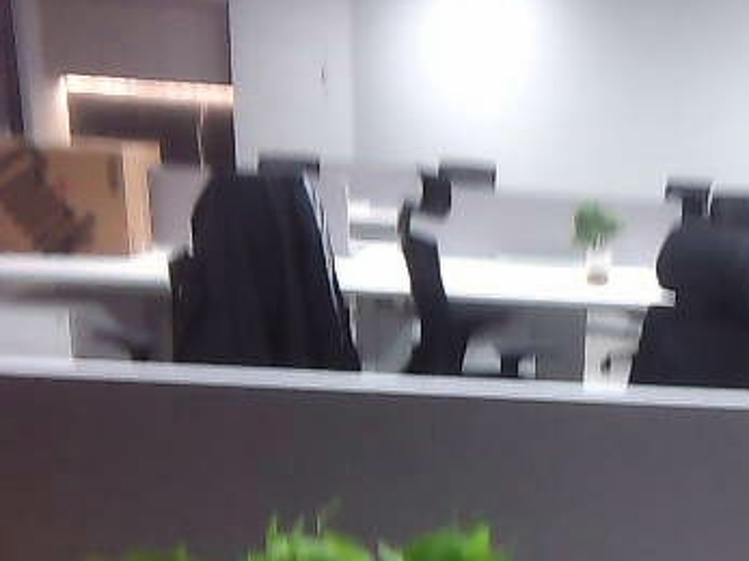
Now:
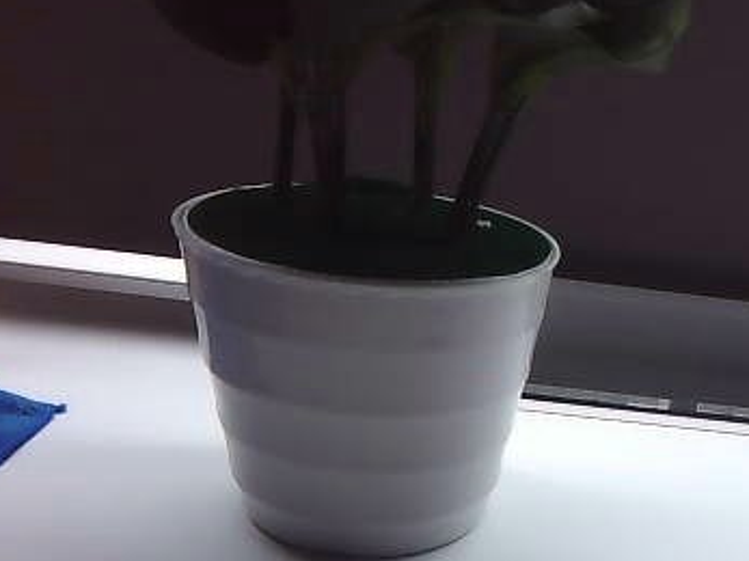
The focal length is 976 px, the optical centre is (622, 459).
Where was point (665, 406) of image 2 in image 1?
out of view
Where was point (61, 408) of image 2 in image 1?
out of view
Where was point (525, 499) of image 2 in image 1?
out of view
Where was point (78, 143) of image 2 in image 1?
out of view
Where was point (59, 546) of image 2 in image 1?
out of view
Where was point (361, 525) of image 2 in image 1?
out of view
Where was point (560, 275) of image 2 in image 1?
out of view
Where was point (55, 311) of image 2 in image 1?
out of view
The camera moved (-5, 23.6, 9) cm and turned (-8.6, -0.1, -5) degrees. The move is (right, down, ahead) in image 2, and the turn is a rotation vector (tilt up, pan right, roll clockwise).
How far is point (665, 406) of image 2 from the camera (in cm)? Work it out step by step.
Match in image 1: out of view, so can't triangulate
Estimated depth: about 63.4 cm
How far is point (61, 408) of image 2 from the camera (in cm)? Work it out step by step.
Match in image 1: out of view, so can't triangulate
Estimated depth: about 51.4 cm
